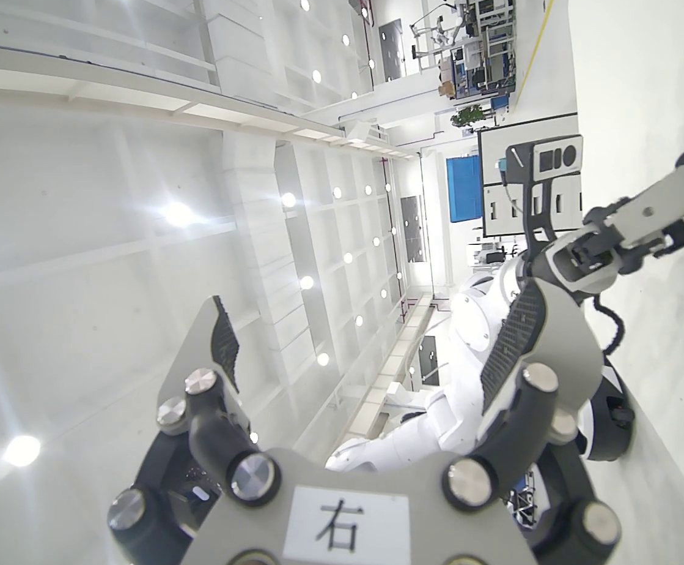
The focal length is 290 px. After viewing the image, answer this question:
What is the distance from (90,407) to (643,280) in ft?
12.684

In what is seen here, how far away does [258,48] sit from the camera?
159.32 inches

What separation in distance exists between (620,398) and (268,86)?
206.08 inches

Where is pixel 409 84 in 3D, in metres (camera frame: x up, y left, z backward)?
(3.578, -1.253, -5.056)

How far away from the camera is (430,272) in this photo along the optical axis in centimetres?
674.4

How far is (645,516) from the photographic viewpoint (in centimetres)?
139.5

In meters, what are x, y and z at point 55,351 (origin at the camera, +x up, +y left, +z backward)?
(-0.615, 2.565, -2.519)

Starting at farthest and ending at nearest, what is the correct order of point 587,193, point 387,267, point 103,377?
point 387,267
point 103,377
point 587,193

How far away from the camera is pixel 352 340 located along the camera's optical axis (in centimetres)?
575.0

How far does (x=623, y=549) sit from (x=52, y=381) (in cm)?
463.2

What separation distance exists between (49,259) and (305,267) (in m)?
3.205

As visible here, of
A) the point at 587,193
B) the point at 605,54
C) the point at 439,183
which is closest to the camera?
the point at 605,54

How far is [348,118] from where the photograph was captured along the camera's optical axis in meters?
5.407

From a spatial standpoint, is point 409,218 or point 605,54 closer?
point 605,54

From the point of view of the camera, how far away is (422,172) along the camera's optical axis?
616.6cm

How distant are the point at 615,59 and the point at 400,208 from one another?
6.612 metres

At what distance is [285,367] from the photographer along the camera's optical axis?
4229 millimetres

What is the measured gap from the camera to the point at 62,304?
100.97 inches

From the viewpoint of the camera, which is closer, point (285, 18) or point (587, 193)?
point (587, 193)

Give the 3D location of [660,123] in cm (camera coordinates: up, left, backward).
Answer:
(15.3, -30.7, -24.0)

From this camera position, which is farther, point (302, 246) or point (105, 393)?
point (302, 246)

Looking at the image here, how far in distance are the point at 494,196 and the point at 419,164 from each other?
4.928m

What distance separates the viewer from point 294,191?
15.647 feet
